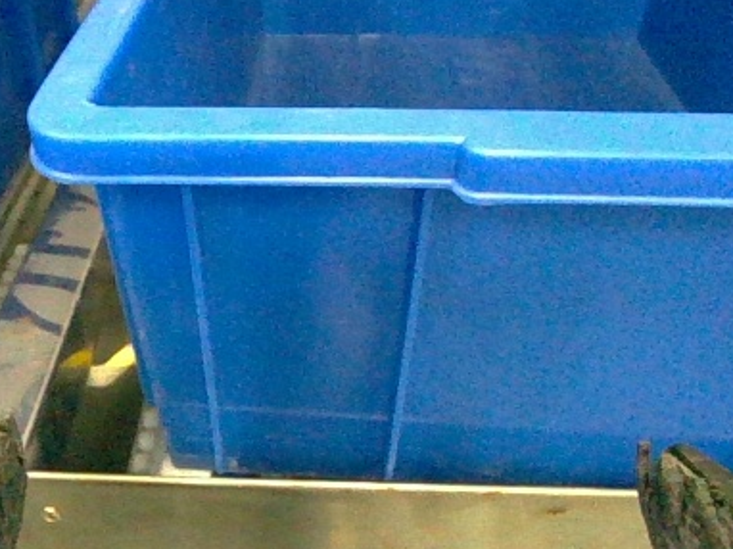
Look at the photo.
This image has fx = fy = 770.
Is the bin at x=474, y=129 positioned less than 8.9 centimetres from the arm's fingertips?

No.

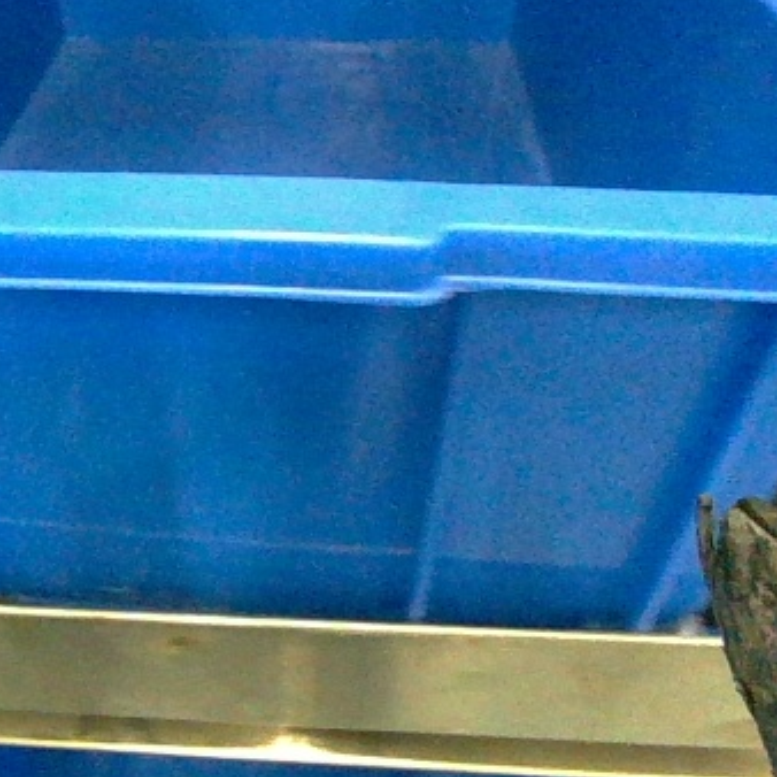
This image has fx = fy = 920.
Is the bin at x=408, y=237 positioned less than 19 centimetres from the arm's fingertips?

Yes.

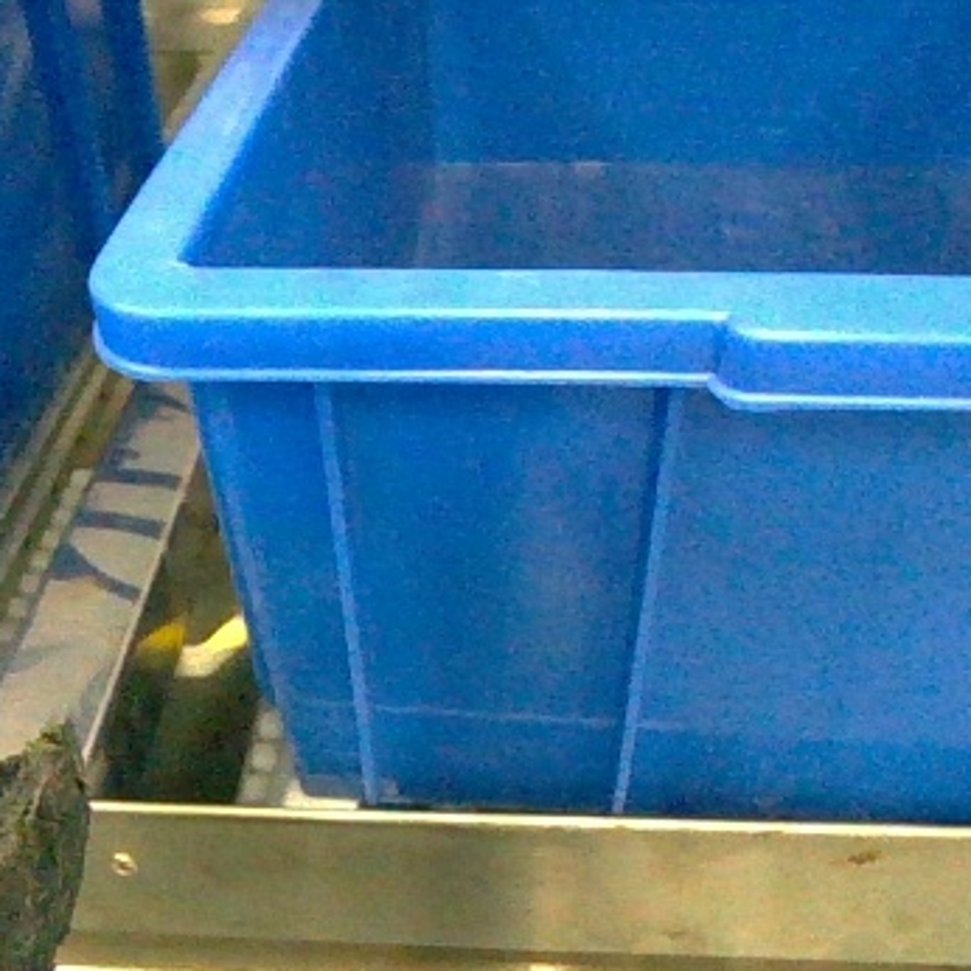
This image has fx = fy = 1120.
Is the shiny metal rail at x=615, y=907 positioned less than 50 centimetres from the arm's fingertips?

Yes.

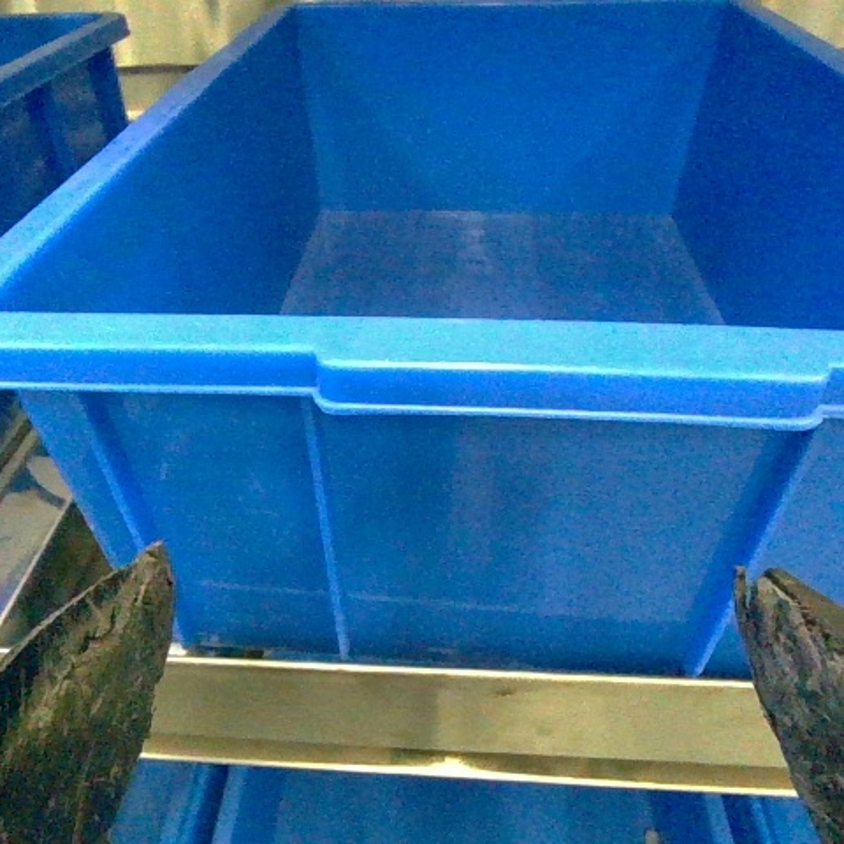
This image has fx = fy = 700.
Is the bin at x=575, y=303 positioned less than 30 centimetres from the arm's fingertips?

No.

